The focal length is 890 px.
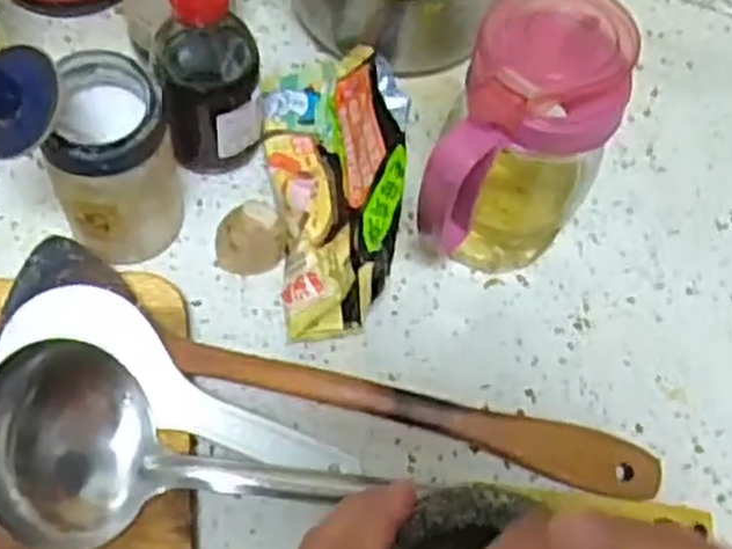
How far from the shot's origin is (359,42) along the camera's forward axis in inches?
21.99

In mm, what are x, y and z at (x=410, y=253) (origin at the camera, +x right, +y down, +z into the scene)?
(26, -13, 527)

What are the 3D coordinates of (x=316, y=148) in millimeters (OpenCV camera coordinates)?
(-30, -76, 536)

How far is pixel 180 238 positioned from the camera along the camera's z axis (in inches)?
20.38

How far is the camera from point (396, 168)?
1.610 feet

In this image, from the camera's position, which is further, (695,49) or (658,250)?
(695,49)

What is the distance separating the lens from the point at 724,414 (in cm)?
50.3

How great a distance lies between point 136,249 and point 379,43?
20.1 centimetres

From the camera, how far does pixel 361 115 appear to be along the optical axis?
0.541 metres

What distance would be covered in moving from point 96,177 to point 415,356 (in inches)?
7.75

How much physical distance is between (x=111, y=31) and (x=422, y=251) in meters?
0.255

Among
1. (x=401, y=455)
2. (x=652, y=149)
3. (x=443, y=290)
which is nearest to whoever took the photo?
(x=401, y=455)

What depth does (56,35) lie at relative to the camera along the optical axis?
56.9 centimetres

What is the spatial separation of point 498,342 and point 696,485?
128 mm

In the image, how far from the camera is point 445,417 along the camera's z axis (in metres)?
0.457

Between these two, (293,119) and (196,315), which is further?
(293,119)

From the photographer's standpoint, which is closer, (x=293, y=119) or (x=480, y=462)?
(x=480, y=462)

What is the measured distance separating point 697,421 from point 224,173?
30.9 cm

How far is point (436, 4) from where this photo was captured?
0.541m

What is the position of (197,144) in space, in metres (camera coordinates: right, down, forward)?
(-0.099, -0.076, 0.514)

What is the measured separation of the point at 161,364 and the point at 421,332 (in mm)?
146

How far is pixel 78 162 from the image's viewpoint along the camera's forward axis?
1.347 feet

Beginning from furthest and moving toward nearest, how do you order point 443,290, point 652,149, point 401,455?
point 652,149
point 443,290
point 401,455
